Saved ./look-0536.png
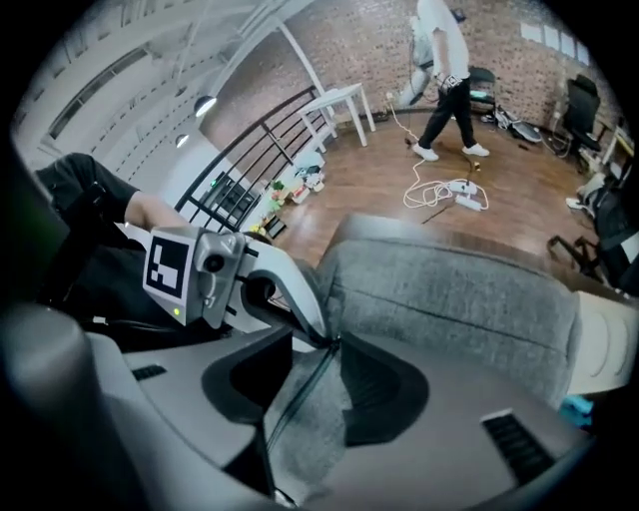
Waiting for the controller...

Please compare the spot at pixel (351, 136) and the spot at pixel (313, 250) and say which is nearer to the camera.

The spot at pixel (313, 250)

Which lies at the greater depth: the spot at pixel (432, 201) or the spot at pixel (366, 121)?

The spot at pixel (366, 121)

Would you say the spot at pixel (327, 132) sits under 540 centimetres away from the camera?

Yes

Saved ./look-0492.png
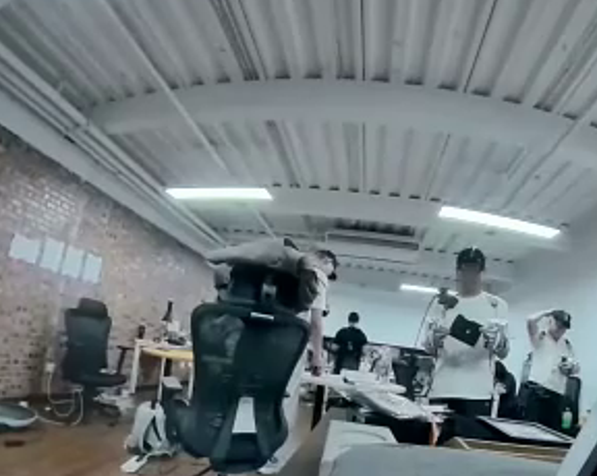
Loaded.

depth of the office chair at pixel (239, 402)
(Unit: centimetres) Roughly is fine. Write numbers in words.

One hundred sixteen centimetres

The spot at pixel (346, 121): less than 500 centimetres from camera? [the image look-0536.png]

Yes

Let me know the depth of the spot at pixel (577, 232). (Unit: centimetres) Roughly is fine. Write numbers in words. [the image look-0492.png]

Three hundred twenty-seven centimetres

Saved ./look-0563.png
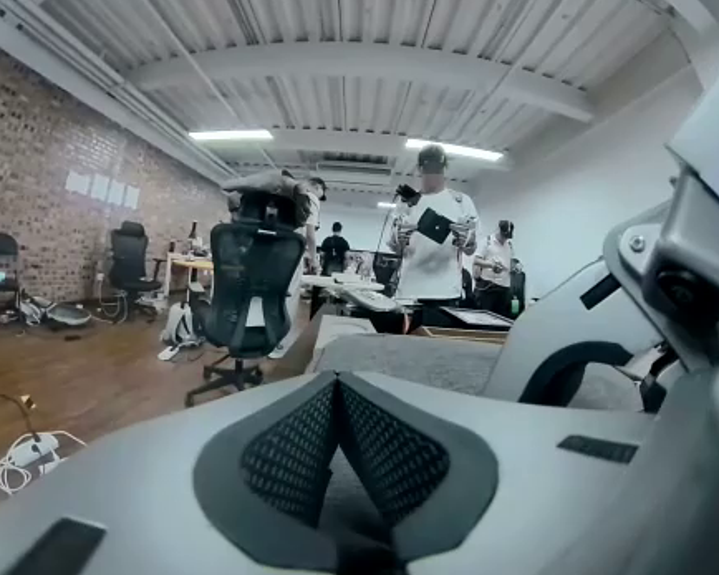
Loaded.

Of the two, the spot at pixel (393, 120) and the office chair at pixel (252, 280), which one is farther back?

The spot at pixel (393, 120)

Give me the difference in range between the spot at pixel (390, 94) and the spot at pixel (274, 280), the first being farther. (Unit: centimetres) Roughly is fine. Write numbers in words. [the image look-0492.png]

One hundred ten centimetres

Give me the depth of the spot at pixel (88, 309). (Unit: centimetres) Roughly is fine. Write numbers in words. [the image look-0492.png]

Two hundred eighty-three centimetres

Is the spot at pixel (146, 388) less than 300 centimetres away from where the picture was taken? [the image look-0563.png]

Yes

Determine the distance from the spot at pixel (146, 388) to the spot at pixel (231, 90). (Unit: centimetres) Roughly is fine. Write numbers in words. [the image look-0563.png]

Three hundred thirty-eight centimetres

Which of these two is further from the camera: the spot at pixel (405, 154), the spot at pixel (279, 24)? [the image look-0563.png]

The spot at pixel (405, 154)

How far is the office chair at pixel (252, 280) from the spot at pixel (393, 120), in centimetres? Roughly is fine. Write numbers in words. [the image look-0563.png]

Three hundred eighteen centimetres

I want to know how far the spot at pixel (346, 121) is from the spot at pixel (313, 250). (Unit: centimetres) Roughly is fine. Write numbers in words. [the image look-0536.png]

Two hundred sixty-eight centimetres

